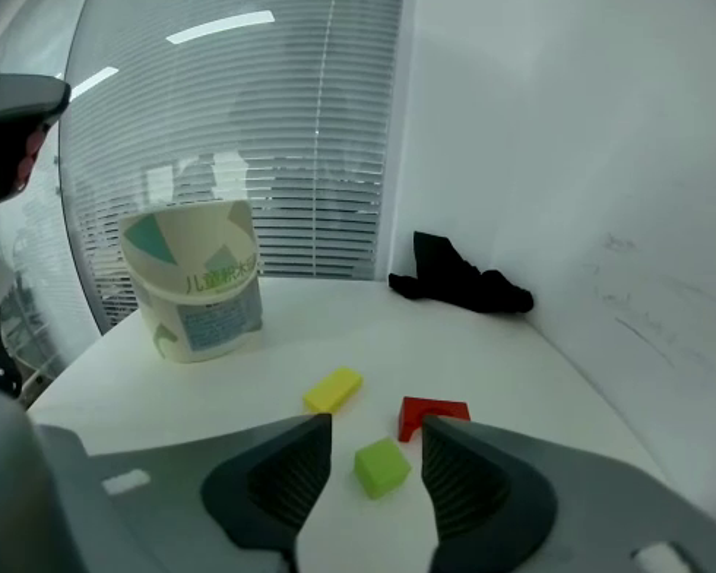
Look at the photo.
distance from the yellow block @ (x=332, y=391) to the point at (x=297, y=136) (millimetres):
528
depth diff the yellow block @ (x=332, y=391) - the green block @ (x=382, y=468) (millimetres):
86
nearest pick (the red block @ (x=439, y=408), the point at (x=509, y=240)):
red block @ (x=439, y=408)
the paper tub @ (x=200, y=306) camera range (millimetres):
233
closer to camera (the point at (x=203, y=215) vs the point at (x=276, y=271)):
point at (x=203, y=215)
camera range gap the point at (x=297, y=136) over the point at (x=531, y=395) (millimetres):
247
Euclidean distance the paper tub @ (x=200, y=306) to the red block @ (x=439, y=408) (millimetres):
279
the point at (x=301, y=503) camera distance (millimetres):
60
